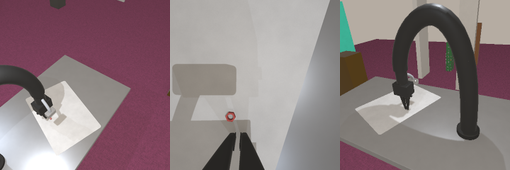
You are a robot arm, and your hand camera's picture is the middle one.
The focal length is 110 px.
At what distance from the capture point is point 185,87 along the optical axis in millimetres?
118

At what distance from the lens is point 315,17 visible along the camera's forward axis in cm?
12.6

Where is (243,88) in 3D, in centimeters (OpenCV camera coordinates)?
(-1.4, 0.4, 12.3)

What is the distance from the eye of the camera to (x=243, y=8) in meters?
0.119

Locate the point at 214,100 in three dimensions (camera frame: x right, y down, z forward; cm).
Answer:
(-4.7, 1.8, 12.2)

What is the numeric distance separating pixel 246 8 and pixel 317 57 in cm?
9.5

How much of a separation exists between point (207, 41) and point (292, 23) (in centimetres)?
9.6

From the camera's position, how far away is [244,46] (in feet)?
0.398

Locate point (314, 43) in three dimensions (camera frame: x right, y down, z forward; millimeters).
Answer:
(64, -45, 127)

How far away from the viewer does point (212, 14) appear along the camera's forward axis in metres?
0.117

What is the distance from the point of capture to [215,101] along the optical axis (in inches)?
4.79

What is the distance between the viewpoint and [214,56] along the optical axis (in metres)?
0.119

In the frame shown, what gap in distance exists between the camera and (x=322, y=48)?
12.8 cm

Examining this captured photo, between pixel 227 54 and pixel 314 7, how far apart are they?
10.7cm

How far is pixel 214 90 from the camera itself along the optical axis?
0.121 meters
